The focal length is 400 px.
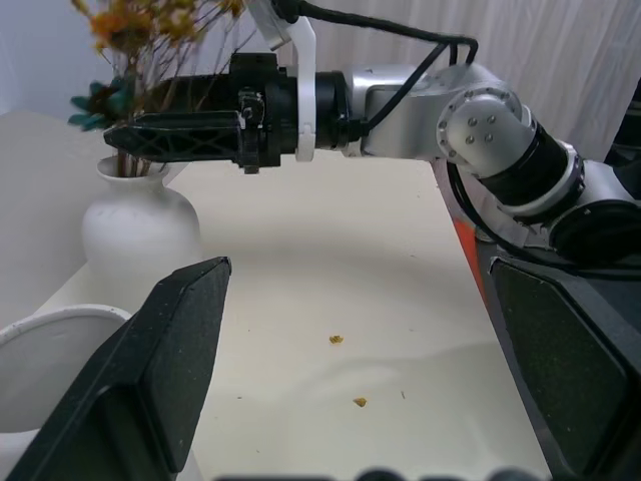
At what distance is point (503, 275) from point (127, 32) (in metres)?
0.220

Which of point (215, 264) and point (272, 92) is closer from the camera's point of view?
point (215, 264)

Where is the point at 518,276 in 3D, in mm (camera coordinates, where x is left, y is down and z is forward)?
(-46, 8, 91)

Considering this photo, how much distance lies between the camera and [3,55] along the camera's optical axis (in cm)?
67.7

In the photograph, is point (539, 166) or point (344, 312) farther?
point (344, 312)

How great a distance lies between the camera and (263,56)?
0.802 feet

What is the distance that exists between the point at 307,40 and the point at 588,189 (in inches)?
8.52

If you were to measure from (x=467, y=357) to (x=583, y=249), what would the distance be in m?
0.118

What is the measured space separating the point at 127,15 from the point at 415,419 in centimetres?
29.5

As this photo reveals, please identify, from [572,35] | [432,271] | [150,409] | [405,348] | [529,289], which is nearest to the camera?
[150,409]

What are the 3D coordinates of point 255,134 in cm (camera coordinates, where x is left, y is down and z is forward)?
(3.8, -6.3, 23.0)

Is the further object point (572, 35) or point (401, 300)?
point (572, 35)

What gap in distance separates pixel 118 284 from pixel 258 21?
18.9 centimetres

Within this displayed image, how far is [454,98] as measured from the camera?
9.25 inches

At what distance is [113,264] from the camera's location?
25.3 centimetres

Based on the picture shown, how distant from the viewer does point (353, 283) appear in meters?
0.381

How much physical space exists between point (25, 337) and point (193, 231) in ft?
0.488

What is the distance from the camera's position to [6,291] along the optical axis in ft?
1.070

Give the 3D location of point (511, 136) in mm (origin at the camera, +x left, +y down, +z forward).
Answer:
(-118, -66, 243)

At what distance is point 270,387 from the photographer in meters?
0.275

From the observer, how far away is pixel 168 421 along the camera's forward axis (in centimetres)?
6.5

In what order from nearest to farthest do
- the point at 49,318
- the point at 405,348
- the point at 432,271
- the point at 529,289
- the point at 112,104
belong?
the point at 529,289
the point at 49,318
the point at 112,104
the point at 405,348
the point at 432,271

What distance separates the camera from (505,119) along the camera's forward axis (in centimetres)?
23.5
